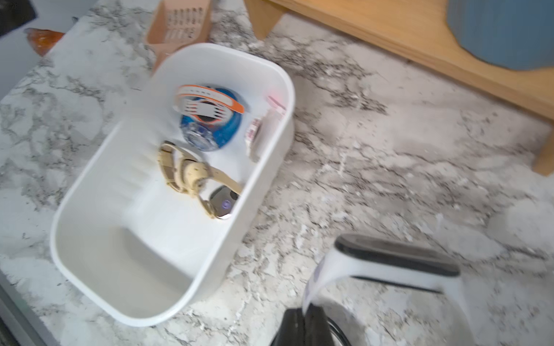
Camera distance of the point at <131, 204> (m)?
approximately 0.29 m
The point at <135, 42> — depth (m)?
approximately 0.41 m
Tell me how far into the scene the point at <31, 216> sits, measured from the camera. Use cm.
approximately 33 cm
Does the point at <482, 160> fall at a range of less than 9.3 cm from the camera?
no
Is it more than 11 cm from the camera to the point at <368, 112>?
yes
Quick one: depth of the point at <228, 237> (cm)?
approximately 20 cm
